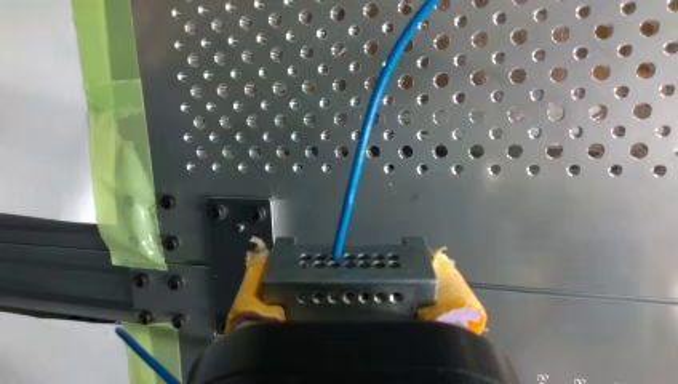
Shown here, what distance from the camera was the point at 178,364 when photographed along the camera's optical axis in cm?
36.9

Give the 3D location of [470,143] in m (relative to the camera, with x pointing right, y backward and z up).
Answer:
(0.073, -0.272, 0.035)

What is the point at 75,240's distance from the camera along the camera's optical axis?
15.41 inches

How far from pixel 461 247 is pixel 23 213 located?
337mm

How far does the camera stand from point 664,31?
0.768ft

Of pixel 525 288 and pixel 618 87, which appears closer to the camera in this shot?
pixel 618 87

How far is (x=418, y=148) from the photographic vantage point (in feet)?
0.924

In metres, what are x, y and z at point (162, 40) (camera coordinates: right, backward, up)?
(-0.119, -0.321, 0.109)

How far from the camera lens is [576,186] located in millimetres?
259

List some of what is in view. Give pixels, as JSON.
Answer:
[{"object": "dark grey connector", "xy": [350, 276]}, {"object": "blue cable", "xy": [363, 141]}]

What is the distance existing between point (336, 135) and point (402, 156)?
0.042 meters

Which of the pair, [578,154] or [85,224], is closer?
[578,154]

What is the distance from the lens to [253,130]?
0.312m

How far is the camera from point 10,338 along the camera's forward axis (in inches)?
16.73

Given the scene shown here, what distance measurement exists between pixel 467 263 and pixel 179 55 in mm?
228

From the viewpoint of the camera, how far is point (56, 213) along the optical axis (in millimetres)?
367

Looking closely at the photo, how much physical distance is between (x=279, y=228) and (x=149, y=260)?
0.357 feet
